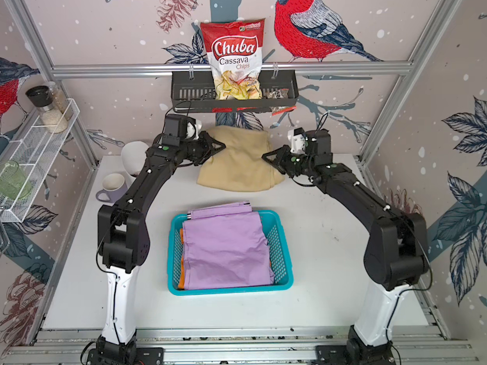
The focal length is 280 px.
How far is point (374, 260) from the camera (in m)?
0.540
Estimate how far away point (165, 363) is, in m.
0.768
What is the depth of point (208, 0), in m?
0.827
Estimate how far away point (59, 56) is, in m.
0.928
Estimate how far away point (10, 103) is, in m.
0.806
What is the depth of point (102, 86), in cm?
102.9
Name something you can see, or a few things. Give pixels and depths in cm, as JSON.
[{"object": "glass jar on shelf", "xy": [56, 120], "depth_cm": 84.2}, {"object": "red Chuba chips bag", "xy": [234, 47], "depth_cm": 81.5}, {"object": "black lid spice jar", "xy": [42, 97], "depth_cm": 79.8}, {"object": "white wire shelf", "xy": [9, 193], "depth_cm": 68.3}, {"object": "green glass cup", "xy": [8, 175], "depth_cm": 70.0}]
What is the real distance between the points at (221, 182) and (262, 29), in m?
0.454
